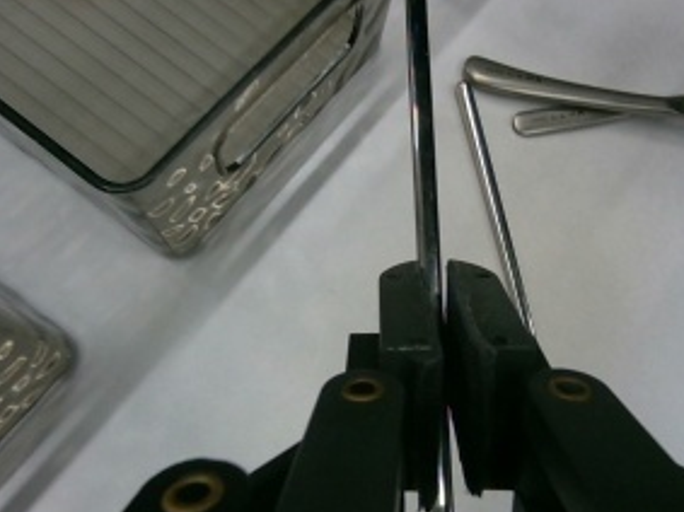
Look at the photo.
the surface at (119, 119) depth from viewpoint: 24.3 cm
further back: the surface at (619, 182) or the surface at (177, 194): the surface at (619, 182)
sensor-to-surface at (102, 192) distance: 15.5 cm
